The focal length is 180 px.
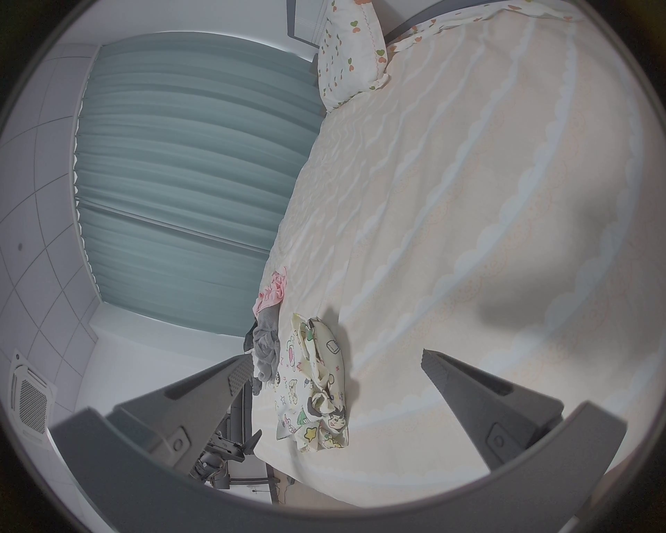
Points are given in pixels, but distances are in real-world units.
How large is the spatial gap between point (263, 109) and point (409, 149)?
4.718ft

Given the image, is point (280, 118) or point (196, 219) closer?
point (280, 118)

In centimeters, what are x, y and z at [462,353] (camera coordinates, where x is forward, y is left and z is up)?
(11.3, -10.2, -6.8)

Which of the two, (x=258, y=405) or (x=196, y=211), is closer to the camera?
(x=258, y=405)

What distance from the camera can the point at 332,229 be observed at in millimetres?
395

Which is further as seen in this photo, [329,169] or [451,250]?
[329,169]

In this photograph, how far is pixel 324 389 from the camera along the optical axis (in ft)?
0.695

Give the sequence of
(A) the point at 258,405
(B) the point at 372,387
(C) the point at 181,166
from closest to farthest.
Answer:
(B) the point at 372,387, (A) the point at 258,405, (C) the point at 181,166

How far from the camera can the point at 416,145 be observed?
8.02 inches

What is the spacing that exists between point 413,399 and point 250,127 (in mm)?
1666

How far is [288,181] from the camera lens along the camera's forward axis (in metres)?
1.410

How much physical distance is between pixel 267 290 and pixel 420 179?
2.501 feet

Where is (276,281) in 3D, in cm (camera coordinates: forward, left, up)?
(70.6, 22.7, -6.0)

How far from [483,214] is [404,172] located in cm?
13.2

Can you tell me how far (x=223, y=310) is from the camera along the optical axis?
2085 mm

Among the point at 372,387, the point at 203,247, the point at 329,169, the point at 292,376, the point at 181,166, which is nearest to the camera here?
the point at 372,387

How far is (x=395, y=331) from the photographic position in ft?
0.597

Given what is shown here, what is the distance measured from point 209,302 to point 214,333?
2.247 ft

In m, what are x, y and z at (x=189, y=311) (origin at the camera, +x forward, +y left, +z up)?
(1.968, 1.898, -0.588)

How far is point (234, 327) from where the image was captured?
7.625 feet

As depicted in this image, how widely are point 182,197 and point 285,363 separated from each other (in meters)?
1.716

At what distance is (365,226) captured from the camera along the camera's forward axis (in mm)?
279

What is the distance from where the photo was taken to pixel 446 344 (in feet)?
0.419
